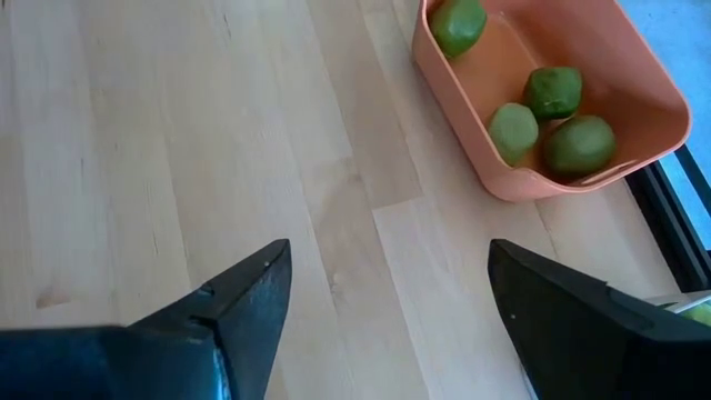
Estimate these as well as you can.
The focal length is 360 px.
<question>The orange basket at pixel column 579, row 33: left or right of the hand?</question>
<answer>right</answer>
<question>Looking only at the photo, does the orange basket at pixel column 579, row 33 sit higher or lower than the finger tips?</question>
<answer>higher</answer>
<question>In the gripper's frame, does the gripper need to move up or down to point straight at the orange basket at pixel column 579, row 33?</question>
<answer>up</answer>
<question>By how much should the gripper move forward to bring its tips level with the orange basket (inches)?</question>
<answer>9.4</answer>
